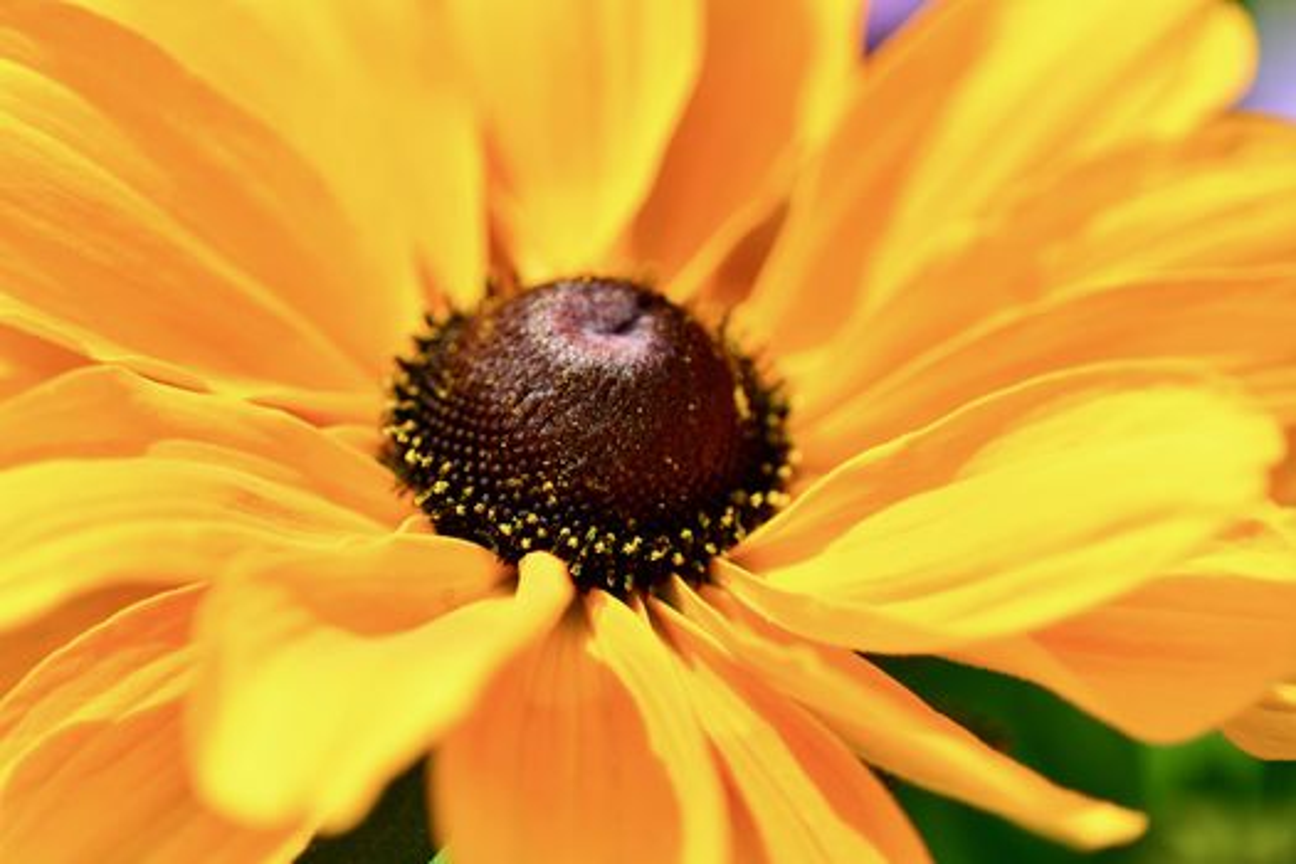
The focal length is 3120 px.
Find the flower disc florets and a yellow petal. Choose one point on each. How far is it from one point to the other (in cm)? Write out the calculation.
Flower disc florets: pixel (588, 433), depth: about 15.5 cm
Yellow petal: pixel (1023, 519), depth: about 13.4 cm
Gap across the image: about 1.9 cm
Depth gap = 15.5 - 13.4 = 2.1 cm
Total distance = sqrt(gap across the image^2 + depth gap^2) = sqrt(1.9^2 + 2.1^2) = 2.8 cm
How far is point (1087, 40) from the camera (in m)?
0.168
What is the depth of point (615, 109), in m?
0.177
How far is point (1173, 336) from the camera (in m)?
0.151
